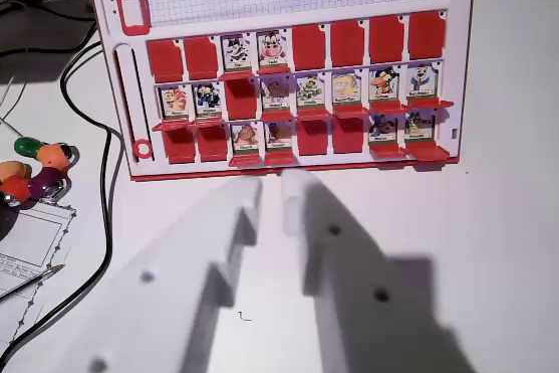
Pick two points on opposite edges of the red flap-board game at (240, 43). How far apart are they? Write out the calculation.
Actual size ~ 30.3 cm
Opposite edges: (105, 51), (469, 30)
Size in the image = sqrt((469 - 105)**2 + (51 - 30)**2) = 365 px
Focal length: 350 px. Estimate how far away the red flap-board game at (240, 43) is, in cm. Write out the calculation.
Distance = focal length * actual size / size in the image = 350 * 30.3 / 365 = 29.1 cm
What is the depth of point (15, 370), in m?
0.282
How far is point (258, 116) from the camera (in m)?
0.313
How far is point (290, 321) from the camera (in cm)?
27.8
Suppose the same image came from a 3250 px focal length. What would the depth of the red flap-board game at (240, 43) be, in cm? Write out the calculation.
Distance = focal length * actual size / size in the image = 3250 * 30.3 / 365 = 269.8 cm
